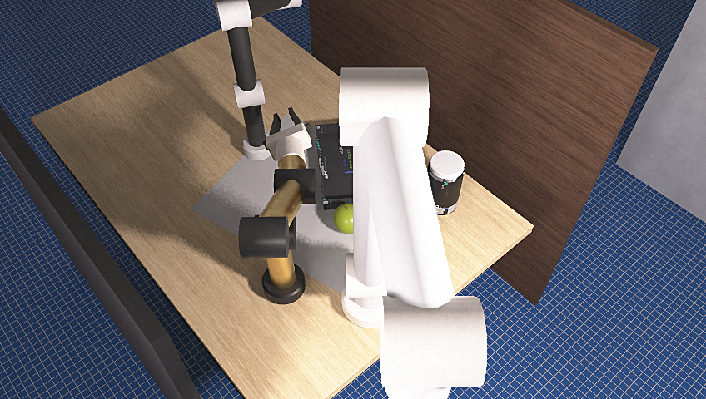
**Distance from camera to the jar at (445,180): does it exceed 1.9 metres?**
No.

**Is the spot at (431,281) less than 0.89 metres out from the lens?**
Yes.

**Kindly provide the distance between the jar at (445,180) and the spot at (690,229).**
About 1.29 metres.

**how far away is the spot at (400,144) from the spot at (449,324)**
About 0.19 metres.

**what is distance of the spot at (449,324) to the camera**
About 0.58 metres.

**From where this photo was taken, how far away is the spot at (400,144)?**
About 0.65 metres.

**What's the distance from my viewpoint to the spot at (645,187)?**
About 2.26 metres.

